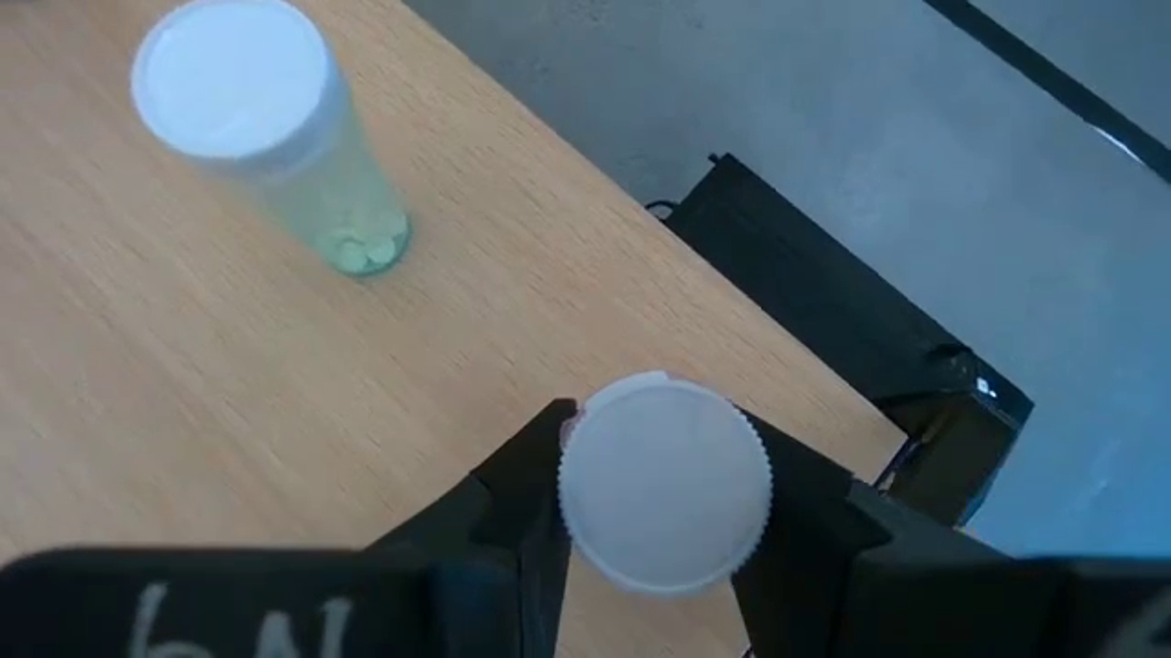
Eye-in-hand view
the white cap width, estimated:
27 mm
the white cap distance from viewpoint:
74 mm
